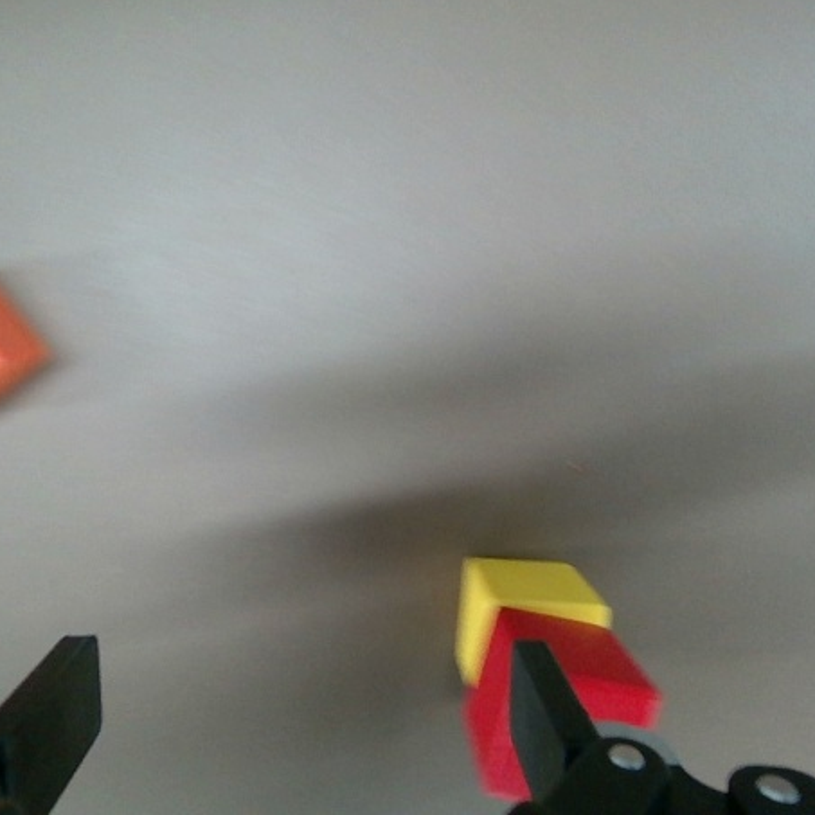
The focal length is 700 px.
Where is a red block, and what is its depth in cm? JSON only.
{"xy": [616, 689], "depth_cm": 24.1}
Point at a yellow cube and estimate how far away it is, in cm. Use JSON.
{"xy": [551, 589], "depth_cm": 29.8}
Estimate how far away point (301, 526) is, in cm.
32.5
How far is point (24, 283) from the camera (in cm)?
30.9
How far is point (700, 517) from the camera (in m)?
0.329
